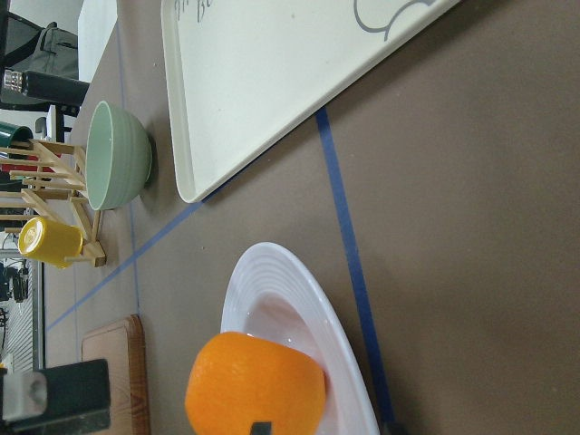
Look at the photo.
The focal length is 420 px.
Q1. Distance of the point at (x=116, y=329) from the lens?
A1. 0.573 m.

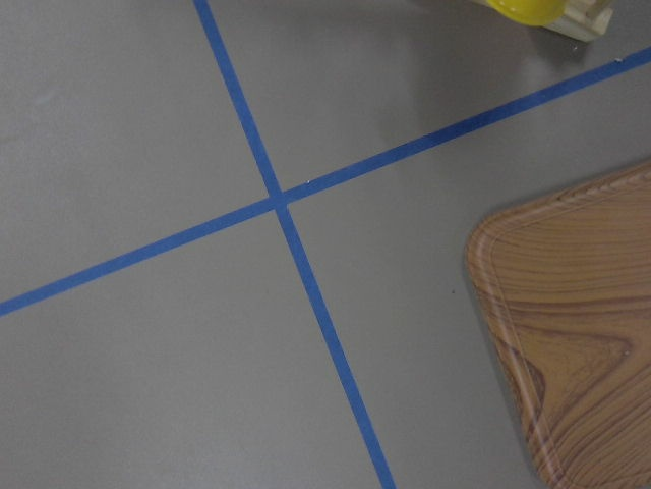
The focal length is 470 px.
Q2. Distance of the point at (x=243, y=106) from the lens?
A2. 0.354 m.

